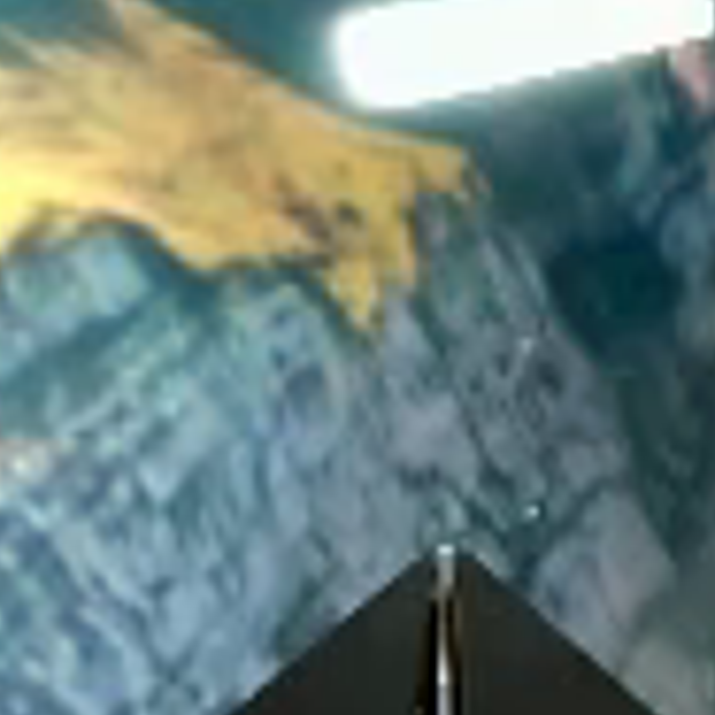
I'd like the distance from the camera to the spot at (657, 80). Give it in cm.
About 74.8 cm.

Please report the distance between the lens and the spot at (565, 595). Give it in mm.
The depth is 649 mm.

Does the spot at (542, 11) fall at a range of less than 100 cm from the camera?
Yes.

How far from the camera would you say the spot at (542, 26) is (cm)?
I'd estimate 69.6 cm.

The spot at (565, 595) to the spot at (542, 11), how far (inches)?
8.8 in or so.

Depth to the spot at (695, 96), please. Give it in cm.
76.2 cm or so.

